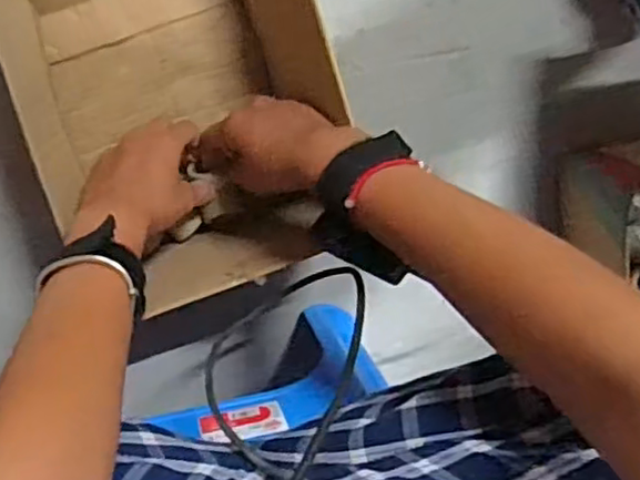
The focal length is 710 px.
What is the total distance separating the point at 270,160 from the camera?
48.8 centimetres

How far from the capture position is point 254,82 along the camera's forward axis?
0.620 m

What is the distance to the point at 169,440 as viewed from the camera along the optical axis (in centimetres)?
40.9

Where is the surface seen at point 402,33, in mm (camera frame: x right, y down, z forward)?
(71, -187, 649)

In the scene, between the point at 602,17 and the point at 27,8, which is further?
the point at 602,17

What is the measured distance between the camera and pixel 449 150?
0.684 metres

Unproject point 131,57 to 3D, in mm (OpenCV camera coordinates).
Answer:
(-163, -159, 590)

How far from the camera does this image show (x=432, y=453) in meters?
0.408

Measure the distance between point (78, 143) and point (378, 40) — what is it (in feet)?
0.926

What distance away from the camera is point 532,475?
0.395 metres

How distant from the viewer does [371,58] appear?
647 mm

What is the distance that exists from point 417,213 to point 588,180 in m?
0.370

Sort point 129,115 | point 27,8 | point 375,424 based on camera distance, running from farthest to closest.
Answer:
point 129,115 > point 27,8 > point 375,424

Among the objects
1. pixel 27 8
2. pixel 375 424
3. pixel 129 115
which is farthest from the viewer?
pixel 129 115

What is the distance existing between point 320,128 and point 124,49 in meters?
0.214

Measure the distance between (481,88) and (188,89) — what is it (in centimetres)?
26.6

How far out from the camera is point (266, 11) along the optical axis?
0.557 meters

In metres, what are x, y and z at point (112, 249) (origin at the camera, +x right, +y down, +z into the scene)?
(-0.120, 0.006, 0.401)

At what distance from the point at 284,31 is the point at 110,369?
0.308m

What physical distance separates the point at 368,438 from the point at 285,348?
260mm

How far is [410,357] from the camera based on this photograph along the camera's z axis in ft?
2.314

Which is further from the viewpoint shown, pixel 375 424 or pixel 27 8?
pixel 27 8
